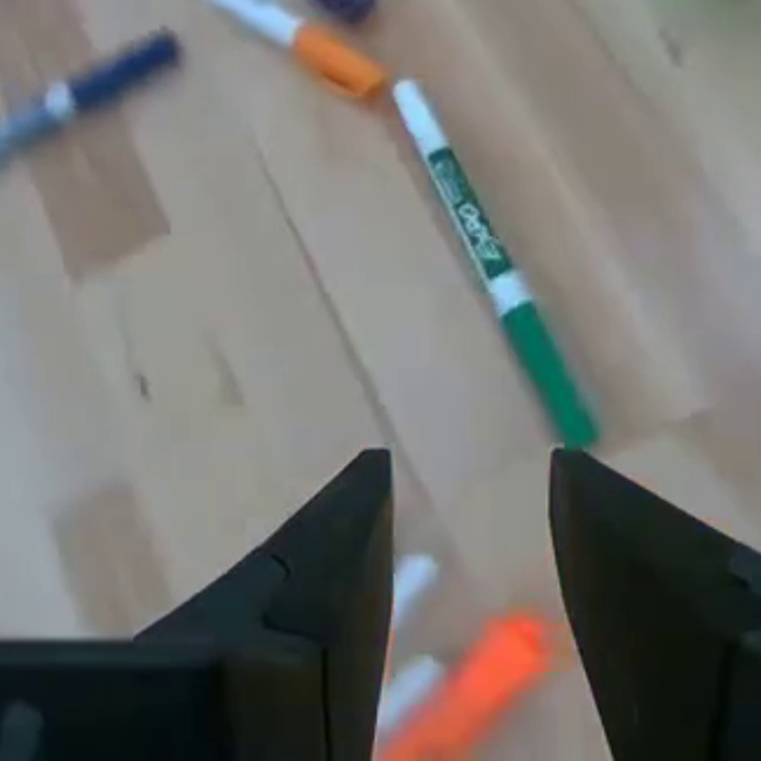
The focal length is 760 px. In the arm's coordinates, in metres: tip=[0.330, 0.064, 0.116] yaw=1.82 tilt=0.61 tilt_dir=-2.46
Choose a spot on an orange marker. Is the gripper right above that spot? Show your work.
Orange marker: at (506, 663)
Going straight down, the gripper lands at: (552, 479)
Gap right in the image ≈ -0.014 m
Gap up in the image ≈ -0.053 m
Image right, in the arm's axes = (cos(yaw), sin(yaw)) = (cos(1.82), sin(1.82)) = (-0.247, 0.969)
Image up, in the arm's axes = (-sin(yaw), cos(yaw)) = (-0.969, -0.247)
Move = gap right × image right + gap up × image up = -0.014 × (-0.247, 0.969) + (-0.053) × (-0.969, -0.247) = (0.055, 0.000) m
New position = tip + move = (0.330, 0.064) + (0.055, 0.000) = (0.385, 0.064) m
Distance to move = √(0.055² + 0.000²) = 0.055 m
Lined up (within 0.02 m)? 0.055 ≥ 0.02, so no
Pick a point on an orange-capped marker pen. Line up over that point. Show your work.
Orange-capped marker pen: at (340, 66)
Going straight down, the gripper lands at: (552, 479)
Gap right in the image ≈ -0.066 m
Gap up in the image ≈ 0.142 m
Image right, in the arm's axes = (cos(yaw), sin(yaw)) = (cos(1.82), sin(1.82)) = (-0.247, 0.969)
Image up, in the arm's axes = (-sin(yaw), cos(yaw)) = (-0.969, -0.247)
Move = gap right × image right + gap up × image up = -0.066 × (-0.247, 0.969) + 0.142 × (-0.969, -0.247) = (-0.121, -0.099) m
New position = tip + move = (0.330, 0.064) + (-0.121, -0.099) = (0.209, -0.035) m
Distance to move = √((-0.121)² + (-0.099)²) = 0.156 m
Lined up to begin with (within 0.02 m)? 0.156 ≥ 0.02, so no
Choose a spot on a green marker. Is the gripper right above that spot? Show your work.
Green marker: at (528, 336)
Going straight down, the gripper lands at: (552, 479)
Gap right in the image ≈ -0.005 m
Gap up in the image ≈ 0.042 m
Image right, in the arm's axes = (cos(yaw), sin(yaw)) = (cos(1.82), sin(1.82)) = (-0.247, 0.969)
Image up, in the arm's axes = (-sin(yaw), cos(yaw)) = (-0.969, -0.247)
Move = gap right × image right + gap up × image up = -0.005 × (-0.247, 0.969) + 0.042 × (-0.969, -0.247) = (-0.039, -0.015) m
New position = tip + move = (0.330, 0.064) + (-0.039, -0.015) = (0.291, 0.049) m
Distance to move = √((-0.039)² + (-0.015)²) = 0.042 m
Lined up (within 0.02 m)? 0.042 ≥ 0.02, so no
